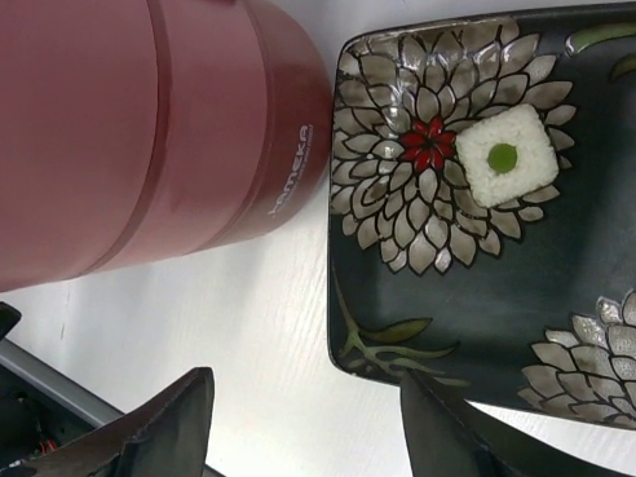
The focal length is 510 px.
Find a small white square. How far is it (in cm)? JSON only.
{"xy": [508, 141], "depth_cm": 23.9}
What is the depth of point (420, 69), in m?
0.26
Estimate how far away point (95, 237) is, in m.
0.17
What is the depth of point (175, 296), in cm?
38.6
